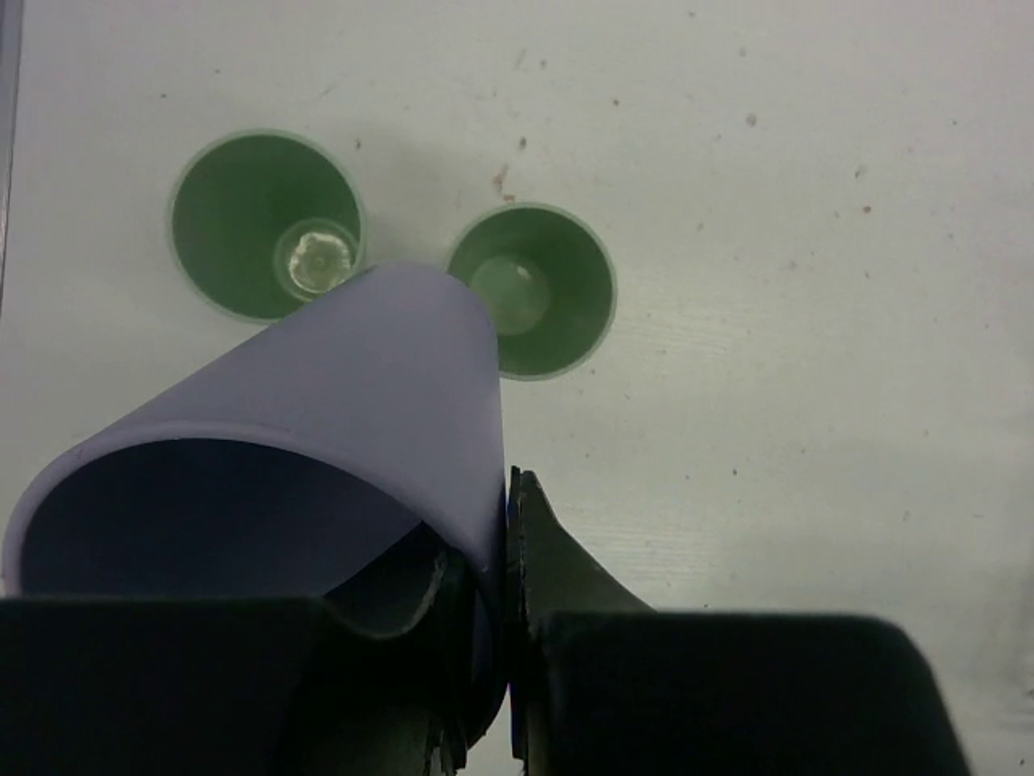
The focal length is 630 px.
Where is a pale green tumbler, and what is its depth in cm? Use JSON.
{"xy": [514, 267], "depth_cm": 40.6}
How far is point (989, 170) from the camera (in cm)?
46.6
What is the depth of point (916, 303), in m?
0.468
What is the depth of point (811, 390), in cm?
46.3
